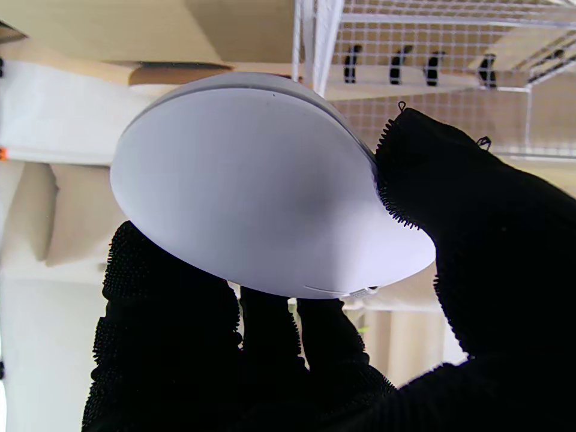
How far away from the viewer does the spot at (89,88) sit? 603 millimetres.
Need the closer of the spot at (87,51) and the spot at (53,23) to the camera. The spot at (53,23).
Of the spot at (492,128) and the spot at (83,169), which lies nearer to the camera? The spot at (492,128).
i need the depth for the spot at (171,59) 554 millimetres.
